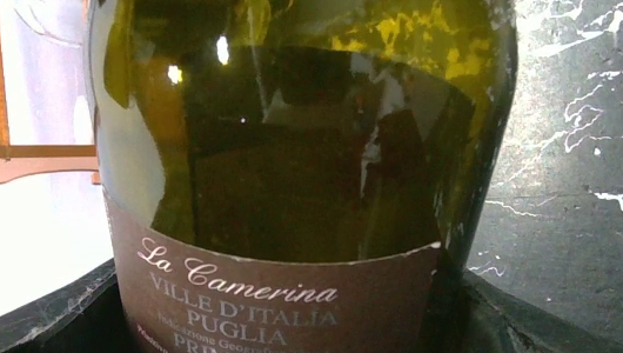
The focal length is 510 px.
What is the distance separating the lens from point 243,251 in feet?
0.236

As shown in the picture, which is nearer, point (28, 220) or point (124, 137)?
point (124, 137)

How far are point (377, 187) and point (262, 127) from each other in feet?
0.059

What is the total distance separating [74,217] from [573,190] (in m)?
0.582

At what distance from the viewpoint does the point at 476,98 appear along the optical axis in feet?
0.255

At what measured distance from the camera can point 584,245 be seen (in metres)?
0.216

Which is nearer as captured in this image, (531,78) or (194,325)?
(194,325)

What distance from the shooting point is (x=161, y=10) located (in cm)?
6.8

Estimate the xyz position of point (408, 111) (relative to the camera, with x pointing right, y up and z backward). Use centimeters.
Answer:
(1.3, 0.9, -7.0)

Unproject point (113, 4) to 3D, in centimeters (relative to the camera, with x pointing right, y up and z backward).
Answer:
(-2.9, 2.5, -7.3)

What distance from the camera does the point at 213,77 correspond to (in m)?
0.067

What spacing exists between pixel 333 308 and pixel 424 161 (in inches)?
1.01

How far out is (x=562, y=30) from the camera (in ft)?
0.727

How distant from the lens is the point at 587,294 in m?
0.216

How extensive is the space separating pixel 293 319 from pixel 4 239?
623mm

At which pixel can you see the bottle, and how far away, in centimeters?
(299, 122), 6.7 centimeters

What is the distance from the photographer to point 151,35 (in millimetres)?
69

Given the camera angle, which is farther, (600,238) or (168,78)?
(600,238)
